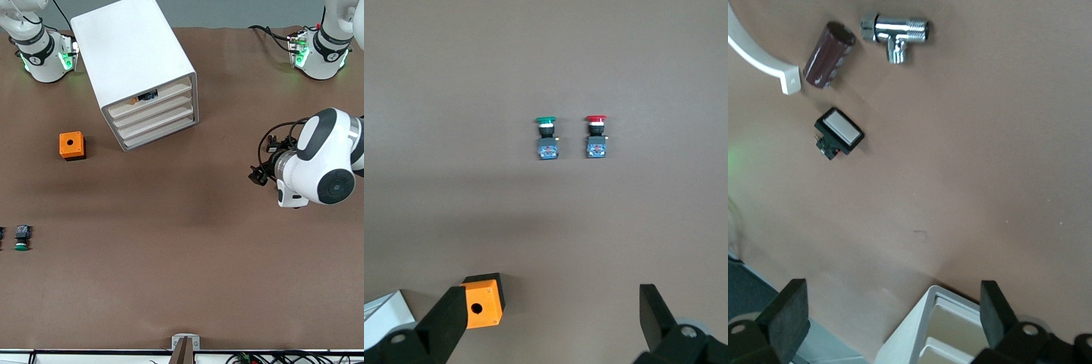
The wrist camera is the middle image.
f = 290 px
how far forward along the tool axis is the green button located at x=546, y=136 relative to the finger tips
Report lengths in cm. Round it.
approximately 40 cm
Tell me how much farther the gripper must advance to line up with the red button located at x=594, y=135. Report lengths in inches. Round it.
approximately 16 in
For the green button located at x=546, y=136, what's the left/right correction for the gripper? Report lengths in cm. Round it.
left 3 cm
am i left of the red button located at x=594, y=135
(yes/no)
yes
